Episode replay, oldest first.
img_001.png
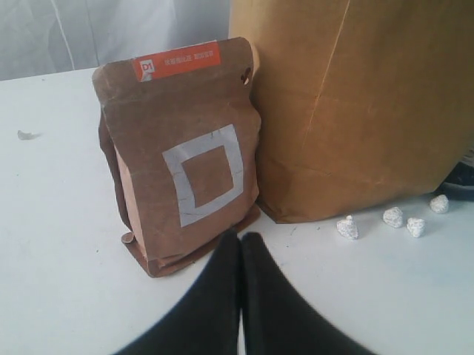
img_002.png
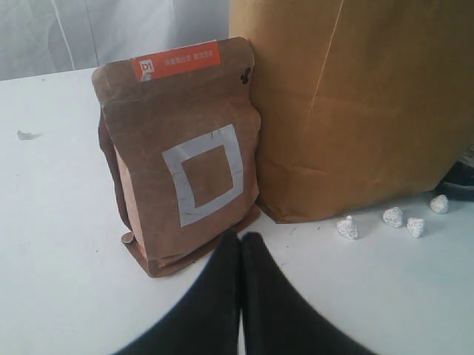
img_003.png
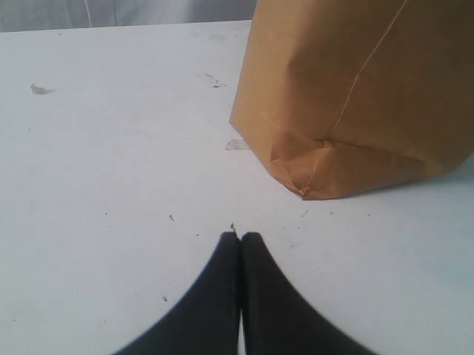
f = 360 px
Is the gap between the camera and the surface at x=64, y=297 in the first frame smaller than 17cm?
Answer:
No.
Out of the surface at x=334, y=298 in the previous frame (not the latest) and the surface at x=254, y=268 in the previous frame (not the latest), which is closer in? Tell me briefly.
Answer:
That's the surface at x=254, y=268 in the previous frame (not the latest).
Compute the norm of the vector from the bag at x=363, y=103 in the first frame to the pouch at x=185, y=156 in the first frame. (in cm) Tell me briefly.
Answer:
approx 14.0cm
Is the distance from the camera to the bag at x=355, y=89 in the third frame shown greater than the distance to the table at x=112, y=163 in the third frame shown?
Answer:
No.
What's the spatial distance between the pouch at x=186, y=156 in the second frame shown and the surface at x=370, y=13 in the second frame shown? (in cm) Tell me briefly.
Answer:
I get 15.3cm.
